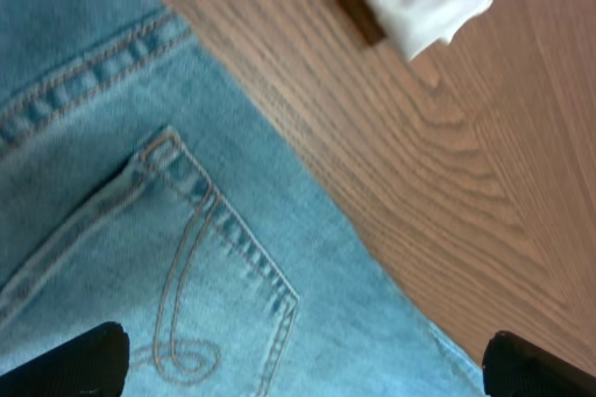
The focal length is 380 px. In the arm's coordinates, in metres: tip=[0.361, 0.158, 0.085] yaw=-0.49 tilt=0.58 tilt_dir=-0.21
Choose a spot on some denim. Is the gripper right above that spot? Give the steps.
Denim: at (135, 211)
Spot straight below the gripper: (196, 232)
Offset right in the image ≈ -0.024 m
Offset up in the image ≈ 0.013 m
Image right, in the arm's axes = (cos(yaw), sin(yaw)) = (cos(-0.49), sin(-0.49)) = (0.882, -0.471)
Image up, in the arm's axes = (-sin(yaw), cos(yaw)) = (0.471, 0.882)
Move = offset right * image right + offset up * image up = -0.024 * (0.882, -0.471) + 0.013 * (0.471, 0.882) = (-0.015, 0.023) m
New position = tip + move = (0.361, 0.158) + (-0.015, 0.023) = (0.346, 0.181) m
Distance to move = sqrt((-0.015)^2 + 0.023^2) = 0.027 m
Lined up (within 0.02 m)? 0.027 >= 0.02, so no
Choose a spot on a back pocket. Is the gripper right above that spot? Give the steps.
Back pocket: at (156, 263)
Spot straight below the gripper: (196, 232)
Offset right in the image ≈ -0.018 m
Offset up in the image ≈ -0.012 m
Image right, in the arm's axes = (cos(yaw), sin(yaw)) = (cos(-0.49), sin(-0.49)) = (0.882, -0.471)
Image up, in the arm's axes = (-sin(yaw), cos(yaw)) = (0.471, 0.882)
Move = offset right * image right + offset up * image up = -0.018 * (0.882, -0.471) + (-0.012) * (0.471, 0.882) = (-0.022, -0.002) m
New position = tip + move = (0.361, 0.158) + (-0.022, -0.002) = (0.339, 0.156) m
Distance to move = sqrt((-0.022)^2 + (-0.002)^2) = 0.022 m
Lined up (within 0.02 m)? 0.022 >= 0.02, so no
